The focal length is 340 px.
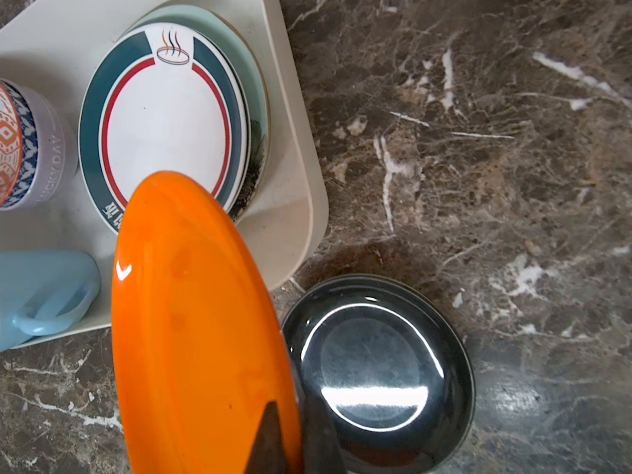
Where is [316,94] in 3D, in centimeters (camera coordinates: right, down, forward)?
(-0.1, -11.1, 27.5)

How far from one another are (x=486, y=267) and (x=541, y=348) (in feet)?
0.209

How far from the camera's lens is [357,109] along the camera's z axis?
26.6cm

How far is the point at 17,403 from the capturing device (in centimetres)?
42.4

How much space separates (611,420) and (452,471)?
0.373ft

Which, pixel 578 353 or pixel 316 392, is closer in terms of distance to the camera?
pixel 578 353

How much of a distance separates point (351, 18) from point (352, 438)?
31.9 cm

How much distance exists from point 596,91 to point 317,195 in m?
0.190

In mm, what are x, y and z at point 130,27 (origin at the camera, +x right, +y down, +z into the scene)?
(-170, -179, 290)

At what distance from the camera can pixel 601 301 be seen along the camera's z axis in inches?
9.28

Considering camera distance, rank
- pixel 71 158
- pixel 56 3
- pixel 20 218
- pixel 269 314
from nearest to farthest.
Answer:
pixel 269 314 < pixel 56 3 < pixel 71 158 < pixel 20 218

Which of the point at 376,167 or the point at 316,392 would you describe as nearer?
the point at 376,167

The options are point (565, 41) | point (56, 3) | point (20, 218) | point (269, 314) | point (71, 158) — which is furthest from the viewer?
point (20, 218)

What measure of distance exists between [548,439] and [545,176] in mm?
175

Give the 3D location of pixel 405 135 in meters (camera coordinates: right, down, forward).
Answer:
(0.068, -0.073, 0.259)

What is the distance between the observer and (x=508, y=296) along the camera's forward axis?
0.825 feet

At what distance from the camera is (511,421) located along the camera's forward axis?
10.22 inches

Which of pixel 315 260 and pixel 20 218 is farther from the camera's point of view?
pixel 20 218

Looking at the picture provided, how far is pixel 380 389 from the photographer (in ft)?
0.921

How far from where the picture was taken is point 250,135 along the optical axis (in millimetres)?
262

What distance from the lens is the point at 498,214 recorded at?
0.812 feet

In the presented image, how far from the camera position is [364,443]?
28.2 cm

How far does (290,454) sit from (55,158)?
1.118ft
